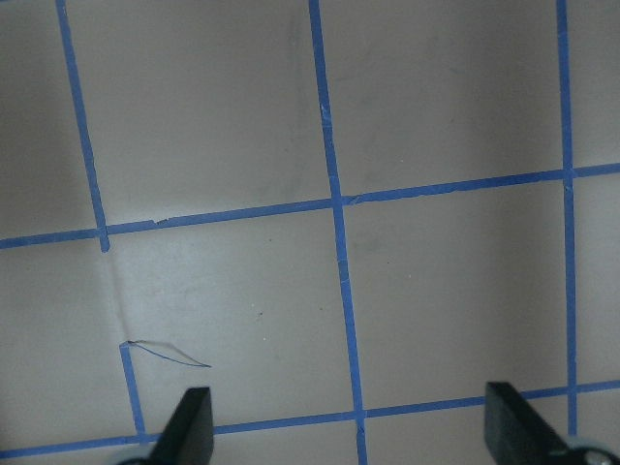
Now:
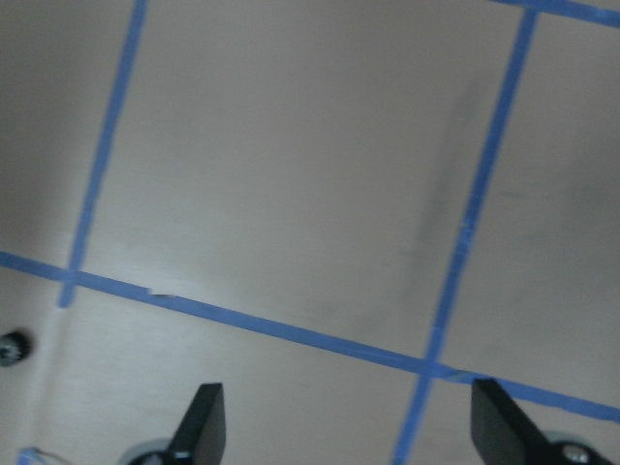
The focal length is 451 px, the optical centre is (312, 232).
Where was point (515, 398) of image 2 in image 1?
[396, 199]
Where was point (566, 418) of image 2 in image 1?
[427, 199]
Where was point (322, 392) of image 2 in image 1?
[280, 240]
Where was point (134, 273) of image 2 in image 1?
[140, 214]
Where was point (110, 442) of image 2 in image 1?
[169, 319]
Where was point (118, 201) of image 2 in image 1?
[111, 173]
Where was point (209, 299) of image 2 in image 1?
[192, 212]
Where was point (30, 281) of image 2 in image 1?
[79, 243]
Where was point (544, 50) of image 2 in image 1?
out of view
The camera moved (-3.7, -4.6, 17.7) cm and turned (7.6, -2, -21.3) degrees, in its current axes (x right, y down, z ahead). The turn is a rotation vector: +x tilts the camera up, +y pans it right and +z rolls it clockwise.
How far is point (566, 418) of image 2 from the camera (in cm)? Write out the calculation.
Same point in image 1: (427, 199)
Lens distortion: small
With the camera's turn undone = (427, 199) rotated by (-7.6, 2, 21.3) degrees = (437, 305)
Disparity in x = 437 - 566 = -129 px
Pixels from centre = 437 - 312 = 125 px
Depth = (focal length · move right - pixels from centre · move ahead) / disparity = (451 · (-3.7) - 125 · 17.7) / (-129) = (-1668.7 - 2212.5) / (-129) = -3881.2 / (-129) = 30.1 cm
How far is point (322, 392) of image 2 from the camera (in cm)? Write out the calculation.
Same point in image 1: (280, 240)
Lens distortion: small
With the camera's turn undone = (280, 240) rotated by (-7.6, 2, 21.3) degrees = (283, 289)
Disparity in y = 289 - 392 = -103 px
Pixels from centre = 289 - 232 = 57 px
Depth = (focal length · move down - pixels from centre · move ahead) / disparity = (451 · (-4.6) - 57 · 17.7) / (-103) = (-2074.6 - 1008.9) / (-103) = -3083.5 / (-103) = 29.9 cm
